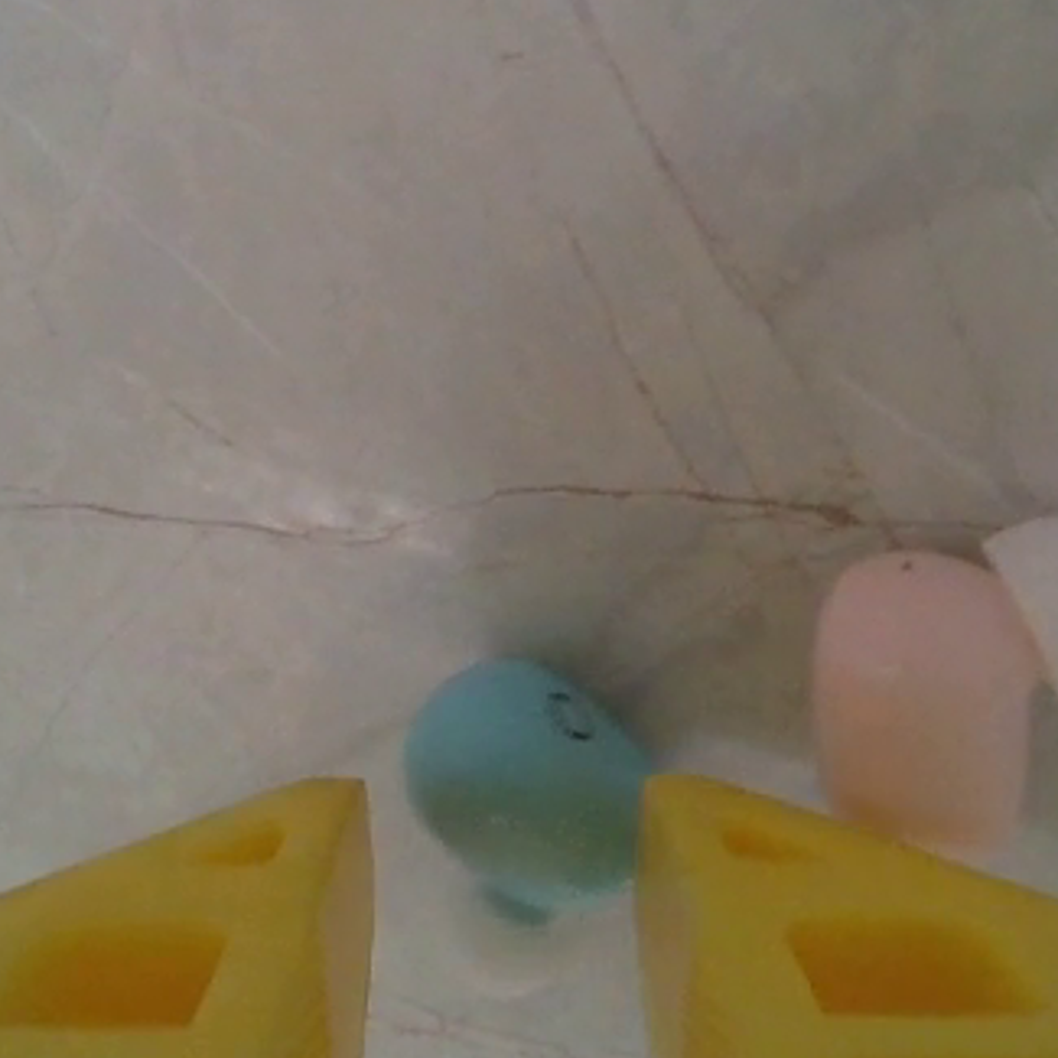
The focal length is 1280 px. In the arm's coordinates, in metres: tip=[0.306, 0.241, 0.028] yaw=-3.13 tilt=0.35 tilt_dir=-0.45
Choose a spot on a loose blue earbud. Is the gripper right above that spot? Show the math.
Loose blue earbud: at (525, 776)
Spot straight below the gripper: (515, 813)
Offset right in the image ~ 0.000 m
Offset up in the image ~ 0.003 m
Image right, in the arm's axes = (cos(yaw), sin(yaw)) = (cos(-3.13), sin(-3.13)) = (-1.000, -0.012)
Image up, in the arm's axes = (-sin(yaw), cos(yaw)) = (0.012, -1.000)
Move = offset right * image right + offset up * image up = 0.000 * (-1.000, -0.012) + 0.003 * (0.012, -1.000) = (0.000, -0.003) m
Goal = tip + move = (0.306, 0.241) + (0.000, -0.003) = (0.306, 0.238) m
Length of the move = sqrt(0.000**2 + (-0.003)**2) = 0.003 m
Lined up (within 0.02 m)? 0.003 < 0.02, so yes
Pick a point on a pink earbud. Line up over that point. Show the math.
Pink earbud: at (926, 701)
Spot straight below the gripper: (515, 813)
Offset right in the image ~ 0.028 m
Offset up in the image ~ 0.015 m
Image right, in the arm's axes = (cos(yaw), sin(yaw)) = (cos(-3.13), sin(-3.13)) = (-1.000, -0.012)
Image up, in the arm's axes = (-sin(yaw), cos(yaw)) = (0.012, -1.000)
Move = offset right * image right + offset up * image up = 0.028 * (-1.000, -0.012) + 0.015 * (0.012, -1.000) = (-0.028, -0.015) m
Goal = tip + move = (0.306, 0.241) + (-0.028, -0.015) = (0.278, 0.226) m
Length of the move = sqrt((-0.028)**2 + (-0.015)**2) = 0.032 m
Lined up before the move (within 0.02 m)? 0.032 >= 0.02, so no
